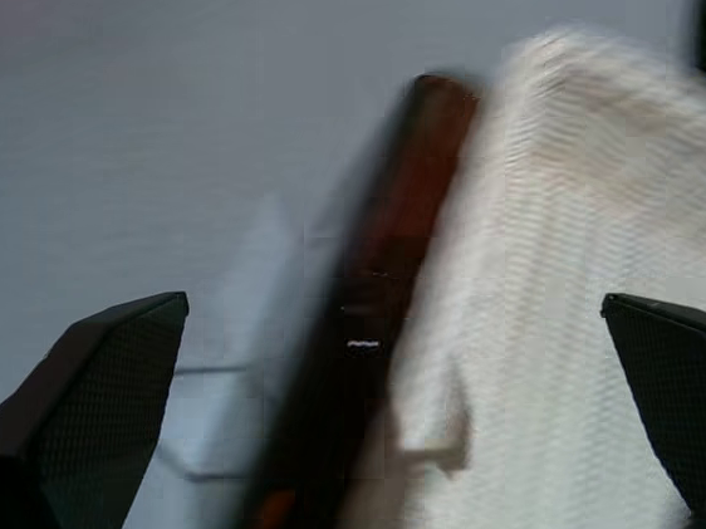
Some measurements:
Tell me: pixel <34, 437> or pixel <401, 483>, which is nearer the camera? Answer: Pixel <34, 437>.
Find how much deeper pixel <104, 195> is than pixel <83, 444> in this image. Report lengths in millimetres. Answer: 526 mm.
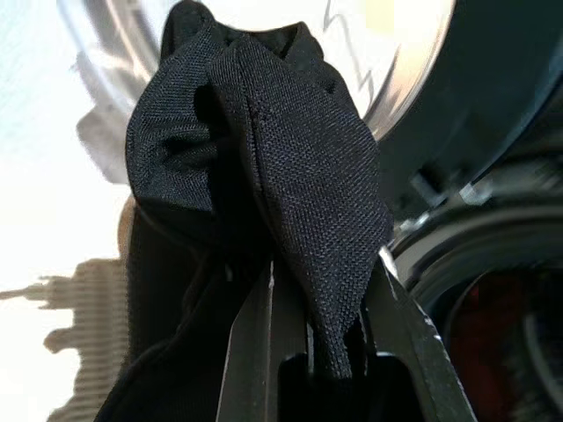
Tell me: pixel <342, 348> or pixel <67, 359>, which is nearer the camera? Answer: Pixel <342, 348>.
